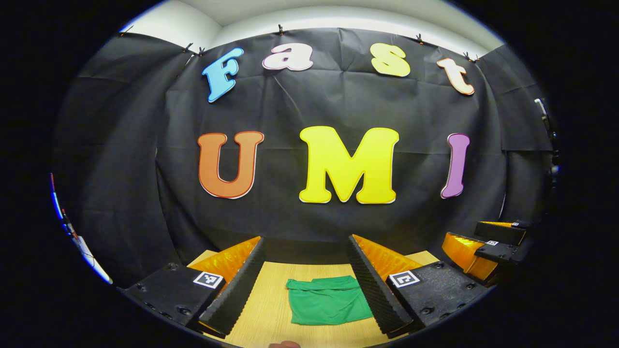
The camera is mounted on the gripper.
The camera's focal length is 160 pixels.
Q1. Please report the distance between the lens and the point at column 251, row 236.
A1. 48.8 cm

